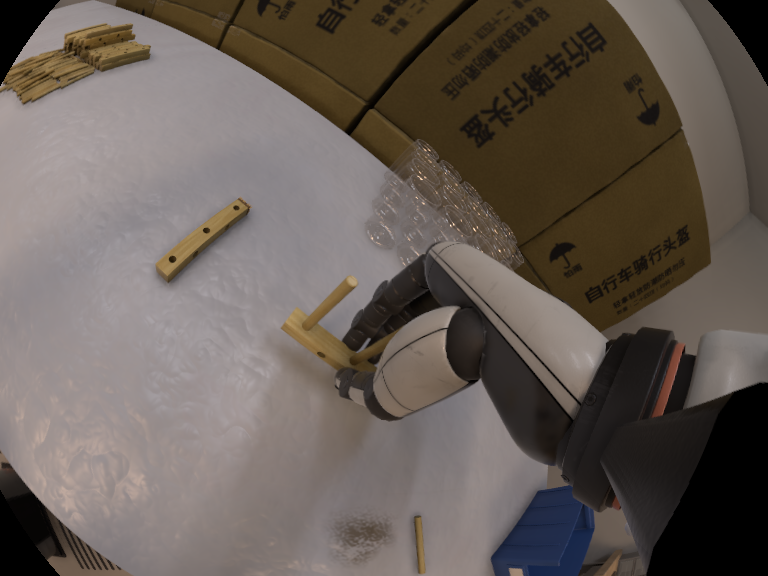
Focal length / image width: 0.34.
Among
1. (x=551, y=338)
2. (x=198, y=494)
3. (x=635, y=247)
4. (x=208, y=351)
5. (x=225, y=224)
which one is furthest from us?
(x=635, y=247)

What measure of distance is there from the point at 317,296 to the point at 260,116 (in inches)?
15.93

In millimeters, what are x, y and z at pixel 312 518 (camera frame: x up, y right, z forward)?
(-220, -68, 174)

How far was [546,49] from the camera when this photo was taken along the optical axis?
0.329m

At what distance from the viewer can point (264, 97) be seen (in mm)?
448

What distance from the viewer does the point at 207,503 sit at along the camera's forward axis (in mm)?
129

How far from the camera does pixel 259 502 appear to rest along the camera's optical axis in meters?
0.157

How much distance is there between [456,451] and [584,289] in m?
0.744

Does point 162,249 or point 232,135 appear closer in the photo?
point 162,249

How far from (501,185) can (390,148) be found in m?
0.305

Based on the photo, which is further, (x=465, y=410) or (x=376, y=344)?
(x=465, y=410)

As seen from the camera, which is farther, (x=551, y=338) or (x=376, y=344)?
(x=376, y=344)

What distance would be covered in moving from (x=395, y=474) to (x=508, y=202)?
2.194 feet

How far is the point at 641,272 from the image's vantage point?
58.7cm

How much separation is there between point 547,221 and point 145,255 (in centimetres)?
84.2

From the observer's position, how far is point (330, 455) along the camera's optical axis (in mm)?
223

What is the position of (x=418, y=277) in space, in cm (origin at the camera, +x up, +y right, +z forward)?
(0.7, 2.4, 18.2)

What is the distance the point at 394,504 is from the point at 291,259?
32.2cm

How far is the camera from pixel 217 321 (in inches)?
8.61

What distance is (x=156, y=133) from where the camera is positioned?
0.784 ft

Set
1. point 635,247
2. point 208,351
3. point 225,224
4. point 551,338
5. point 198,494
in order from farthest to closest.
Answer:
1. point 635,247
2. point 225,224
3. point 208,351
4. point 198,494
5. point 551,338

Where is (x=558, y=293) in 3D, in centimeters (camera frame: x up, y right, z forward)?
(-1.9, 60.2, 76.4)

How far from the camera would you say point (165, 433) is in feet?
0.456
